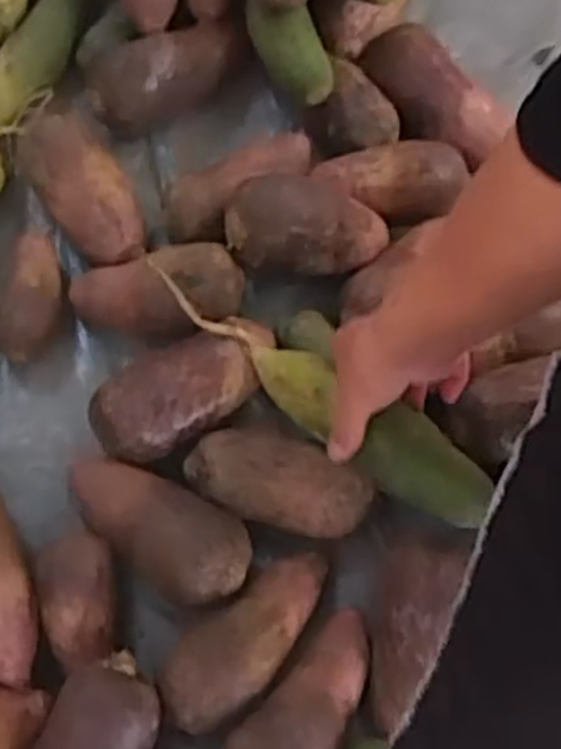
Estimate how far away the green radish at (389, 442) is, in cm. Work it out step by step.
Edges: (251, 346), (483, 523)
Actual size: about 20.2 cm
Size in pixels = sqrt((483 - 251)^2 + (523 - 346)^2) = 292 px
Focal length: about 900 px
Depth = focal length * actual size / size in pixels = 900 * 20.2 / 292 = 62.3 cm
